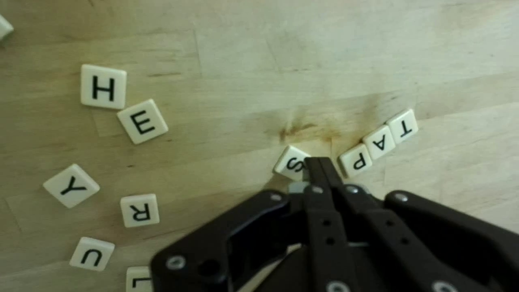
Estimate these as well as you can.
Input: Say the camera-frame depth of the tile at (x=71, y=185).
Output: I'd say 15.3 cm.
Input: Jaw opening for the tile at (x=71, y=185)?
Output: Around 2.0 cm across.
